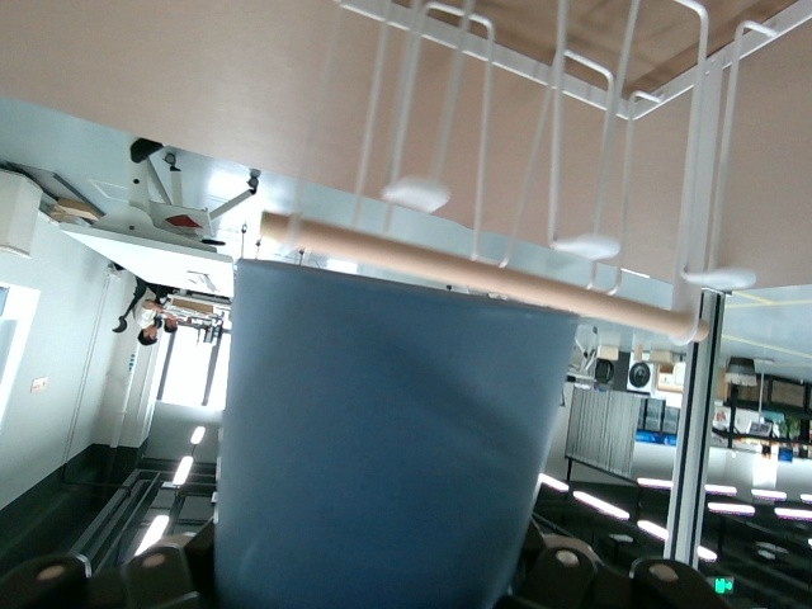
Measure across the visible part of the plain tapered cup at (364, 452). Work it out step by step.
Real size ≈ 6.3 cm
Opposite edges: (222, 430), (536, 480)
Size in pixels = √((536 - 222)² + (480 - 430)²) = 318 px
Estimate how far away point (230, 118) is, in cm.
49.9
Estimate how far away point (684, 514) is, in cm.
83.8
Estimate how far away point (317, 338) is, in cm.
8.5
